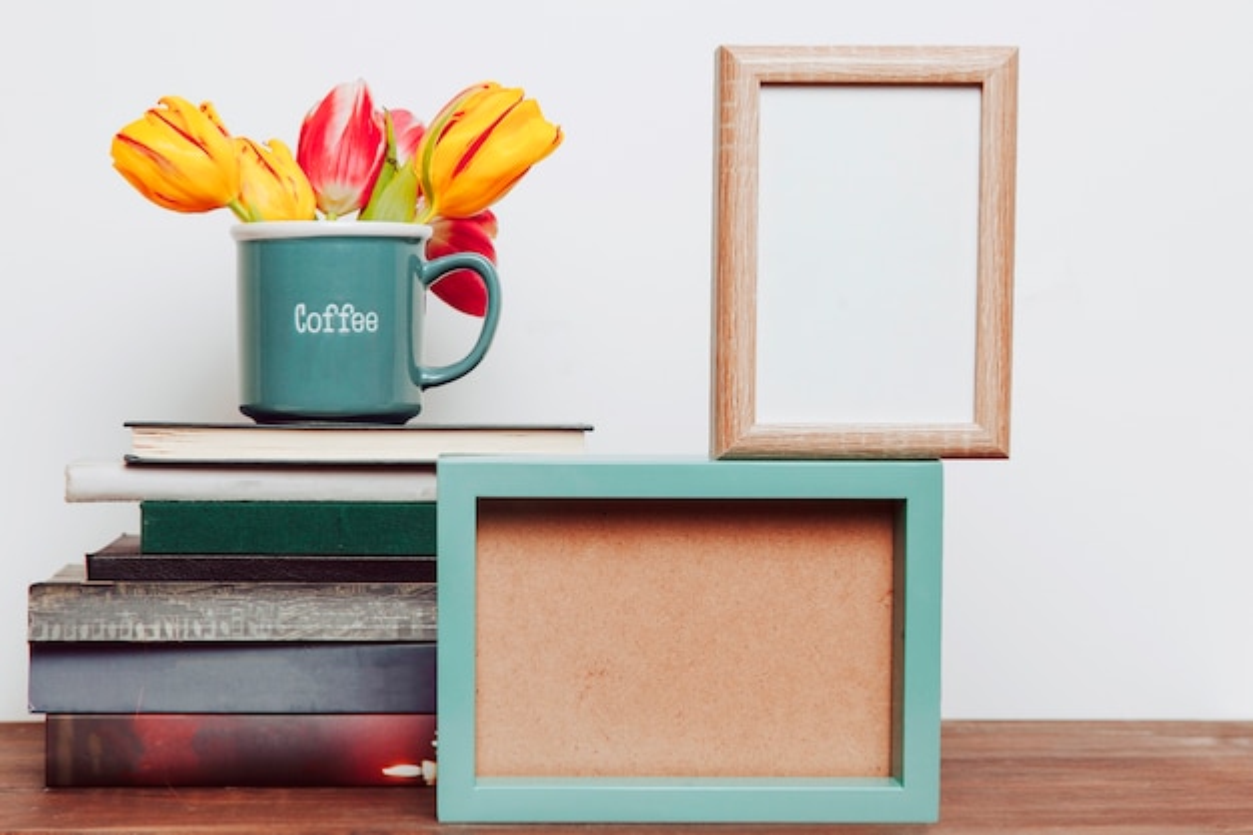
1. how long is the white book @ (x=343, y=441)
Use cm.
~20.1 centimeters
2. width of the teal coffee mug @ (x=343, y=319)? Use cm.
~9.1 centimeters
